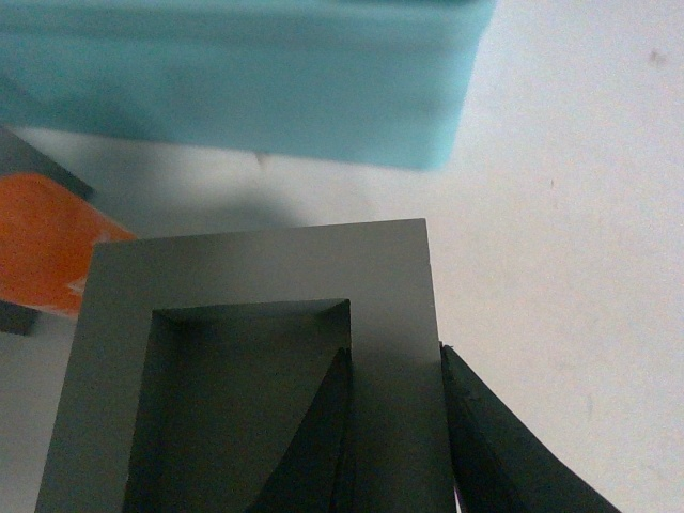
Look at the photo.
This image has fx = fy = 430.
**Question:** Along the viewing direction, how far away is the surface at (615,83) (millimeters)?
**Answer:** about 216 millimeters

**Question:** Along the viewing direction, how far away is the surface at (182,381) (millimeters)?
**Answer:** about 108 millimeters

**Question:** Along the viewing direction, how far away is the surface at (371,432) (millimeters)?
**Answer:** about 86 millimeters

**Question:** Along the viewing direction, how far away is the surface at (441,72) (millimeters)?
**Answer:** about 140 millimeters

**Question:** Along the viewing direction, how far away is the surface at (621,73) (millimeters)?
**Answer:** about 217 millimeters

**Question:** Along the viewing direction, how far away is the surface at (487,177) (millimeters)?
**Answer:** about 209 millimeters

